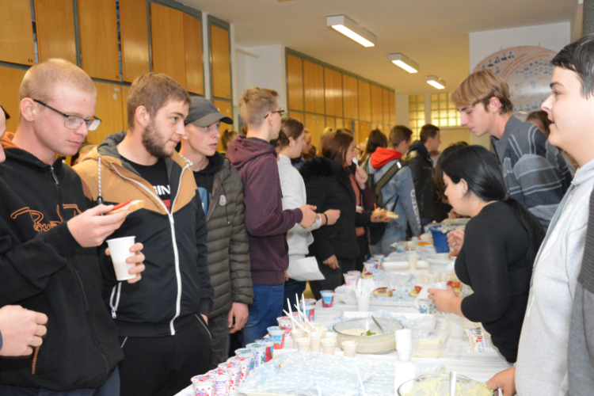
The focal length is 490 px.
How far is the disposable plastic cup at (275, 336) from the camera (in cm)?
193.9
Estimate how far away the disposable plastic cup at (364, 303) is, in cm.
243.8
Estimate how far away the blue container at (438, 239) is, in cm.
400.8
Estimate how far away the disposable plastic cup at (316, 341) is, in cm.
185.4
